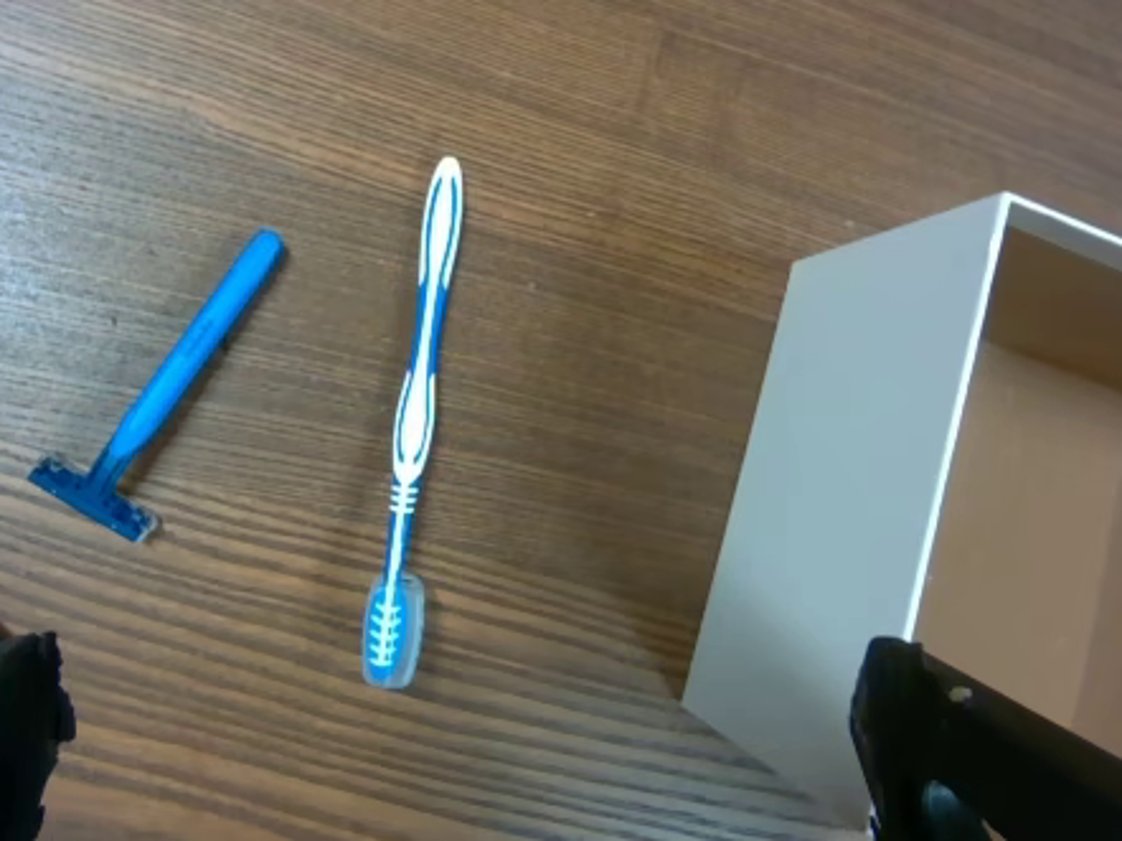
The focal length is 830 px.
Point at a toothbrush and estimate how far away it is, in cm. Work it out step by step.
Pixel: (392, 628)
Endpoints: (387, 688), (439, 164)
Apparent size = √((439 − 387)² + (688 − 164)²) = 527 px
True size ≈ 18.3 cm
Depth = focal length × true size ÷ apparent size = 830 × 18.3 ÷ 527 = 28.8 cm
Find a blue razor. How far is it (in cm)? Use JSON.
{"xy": [87, 489], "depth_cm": 26.4}
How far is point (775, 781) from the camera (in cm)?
32.2
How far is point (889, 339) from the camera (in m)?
0.26
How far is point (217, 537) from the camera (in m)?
0.28
